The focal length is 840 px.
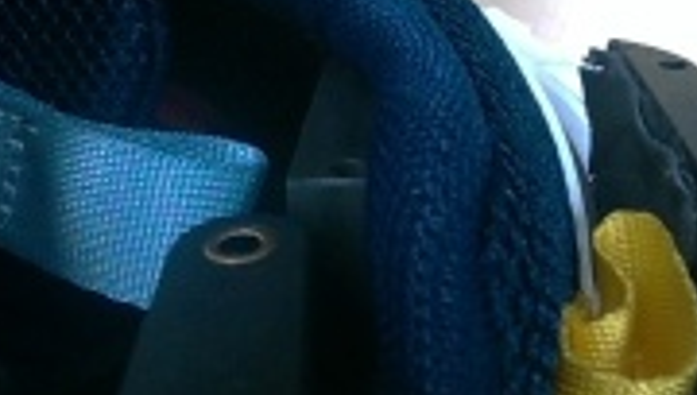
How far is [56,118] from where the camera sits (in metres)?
0.09

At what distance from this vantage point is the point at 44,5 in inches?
3.59

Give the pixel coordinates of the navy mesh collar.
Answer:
(443, 195)

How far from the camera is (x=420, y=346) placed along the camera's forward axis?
7.2 centimetres

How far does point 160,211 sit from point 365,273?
29mm

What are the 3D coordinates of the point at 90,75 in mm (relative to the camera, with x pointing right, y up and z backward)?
(-27, 13, -93)

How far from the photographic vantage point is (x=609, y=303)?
0.08 metres

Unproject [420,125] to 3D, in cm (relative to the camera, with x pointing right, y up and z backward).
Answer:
(0.7, 0.7, -7.9)

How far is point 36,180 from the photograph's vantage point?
3.78 inches

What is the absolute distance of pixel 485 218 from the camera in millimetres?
77

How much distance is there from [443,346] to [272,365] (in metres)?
0.02

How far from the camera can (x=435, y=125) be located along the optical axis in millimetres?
79

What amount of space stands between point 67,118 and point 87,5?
1.2 centimetres

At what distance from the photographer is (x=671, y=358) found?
0.239 ft

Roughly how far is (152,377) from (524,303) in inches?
1.25
